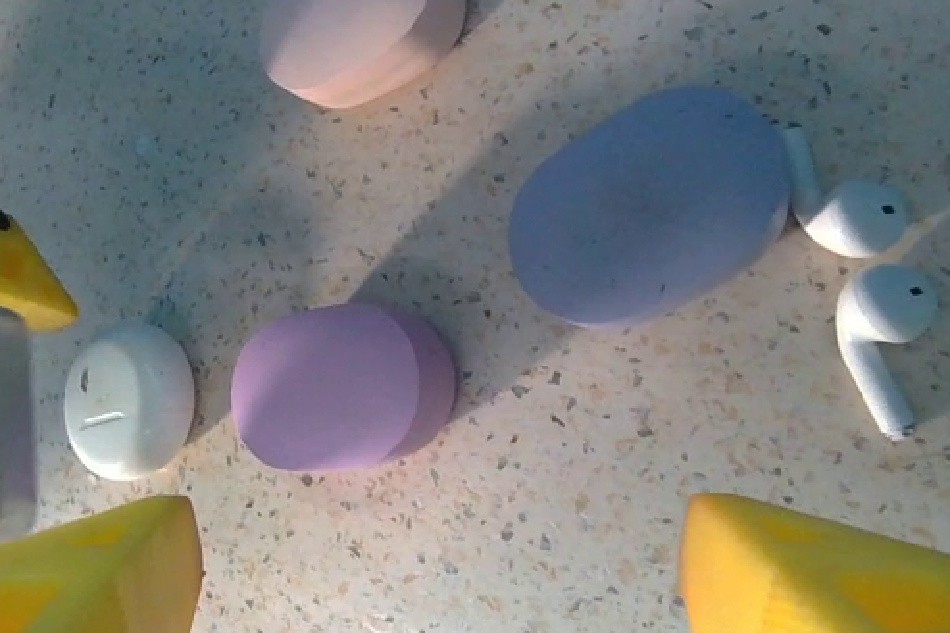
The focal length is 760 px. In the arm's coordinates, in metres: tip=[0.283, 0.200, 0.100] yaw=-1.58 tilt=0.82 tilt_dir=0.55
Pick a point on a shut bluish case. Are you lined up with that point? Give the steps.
Shut bluish case: pixel (647, 201)
Going straight down, the gripper lands at: (635, 479)
Offset right in the image ≈ 0.013 m
Offset up in the image ≈ 0.056 m
Image right, in the arm's axes = (cos(yaw), sin(yaw)) = (cos(-1.58), sin(-1.58)) = (-0.009, -1.000)
Image up, in the arm's axes = (-sin(yaw), cos(yaw)) = (1.000, -0.009)
Move = offset right × image right + offset up × image up = 0.013 × (-0.009, -1.000) + 0.056 × (1.000, -0.009) = (0.056, -0.014) m
New position = tip + move = (0.283, 0.200) + (0.056, -0.014) = (0.339, 0.186) m
Length of the move = √(0.056² + (-0.014)²) = 0.058 m
Lined up (within 0.02 m)? 0.058 ≥ 0.02, so no
